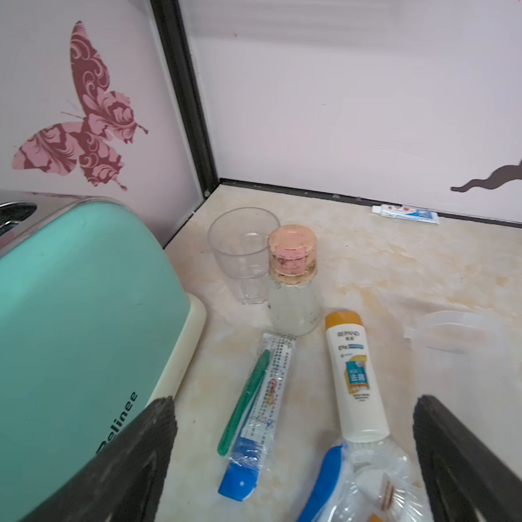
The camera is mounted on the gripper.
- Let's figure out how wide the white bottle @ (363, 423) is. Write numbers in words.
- four centimetres
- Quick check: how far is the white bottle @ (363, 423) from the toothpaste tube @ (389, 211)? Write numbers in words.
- thirty-two centimetres
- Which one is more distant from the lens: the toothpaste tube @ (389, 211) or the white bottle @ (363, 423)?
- the toothpaste tube
